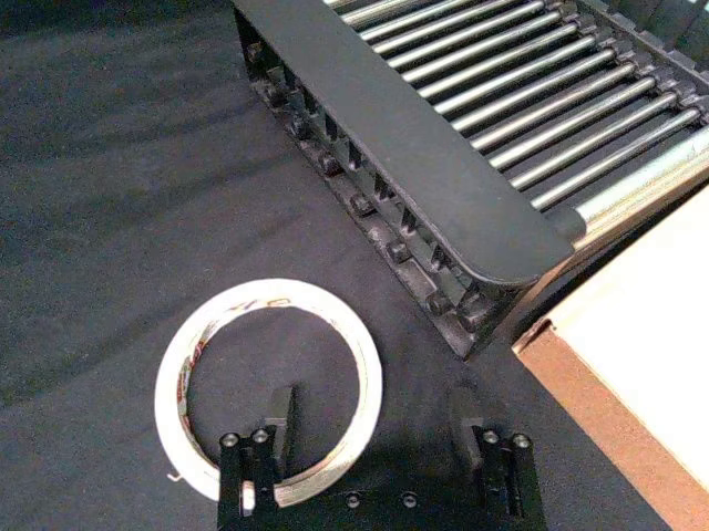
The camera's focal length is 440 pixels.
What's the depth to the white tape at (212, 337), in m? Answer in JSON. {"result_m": 0.199}
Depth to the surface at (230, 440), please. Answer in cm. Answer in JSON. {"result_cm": 15.1}
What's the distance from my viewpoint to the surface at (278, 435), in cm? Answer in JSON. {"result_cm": 15.7}
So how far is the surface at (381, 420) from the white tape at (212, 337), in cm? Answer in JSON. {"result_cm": 8.5}
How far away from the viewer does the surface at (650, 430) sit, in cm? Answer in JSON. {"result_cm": 14.5}
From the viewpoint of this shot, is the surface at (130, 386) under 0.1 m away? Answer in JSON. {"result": false}
